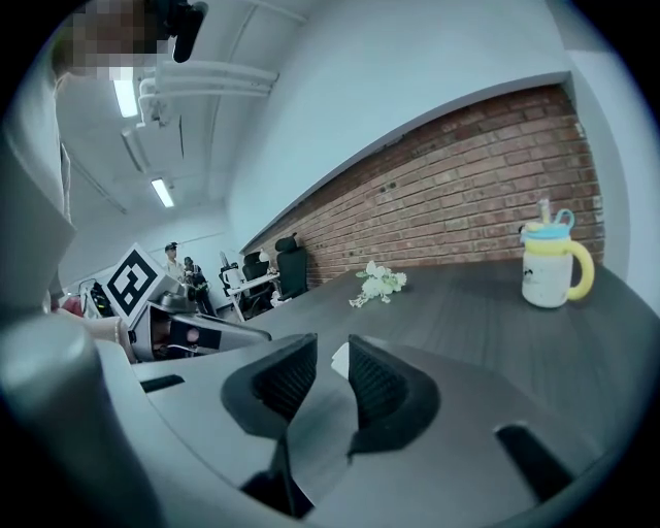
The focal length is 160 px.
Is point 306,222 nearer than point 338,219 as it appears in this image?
No

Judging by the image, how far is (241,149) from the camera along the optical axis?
6.168 ft

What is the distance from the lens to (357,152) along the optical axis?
0.746 metres

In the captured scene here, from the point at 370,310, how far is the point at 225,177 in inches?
159.13

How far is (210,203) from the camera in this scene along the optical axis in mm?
3529

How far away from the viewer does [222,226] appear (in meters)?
3.729

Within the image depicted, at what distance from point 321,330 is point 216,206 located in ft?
15.881

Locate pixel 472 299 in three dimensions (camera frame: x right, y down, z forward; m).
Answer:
(0.353, 0.093, 0.307)

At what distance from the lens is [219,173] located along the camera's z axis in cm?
261.3

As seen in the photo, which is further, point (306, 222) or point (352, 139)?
point (306, 222)

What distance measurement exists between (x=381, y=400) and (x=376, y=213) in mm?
969

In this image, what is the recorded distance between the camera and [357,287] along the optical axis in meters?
0.679

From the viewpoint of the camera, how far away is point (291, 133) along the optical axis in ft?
3.451

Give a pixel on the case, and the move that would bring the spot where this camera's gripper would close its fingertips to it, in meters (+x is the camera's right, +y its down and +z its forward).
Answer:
[339, 361], offset (0.021, 0.124, 0.145)

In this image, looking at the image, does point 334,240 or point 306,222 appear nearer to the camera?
point 334,240

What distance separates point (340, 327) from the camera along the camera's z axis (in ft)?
1.324

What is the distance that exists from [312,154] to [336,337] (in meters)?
1.146

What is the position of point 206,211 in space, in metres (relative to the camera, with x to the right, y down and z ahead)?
(-3.415, -1.382, 3.476)
